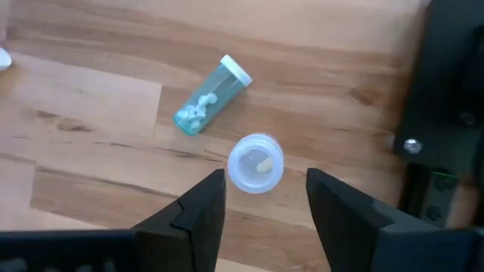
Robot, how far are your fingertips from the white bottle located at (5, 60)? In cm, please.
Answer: 24.8 centimeters
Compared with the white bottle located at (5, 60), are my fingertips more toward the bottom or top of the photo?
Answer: bottom
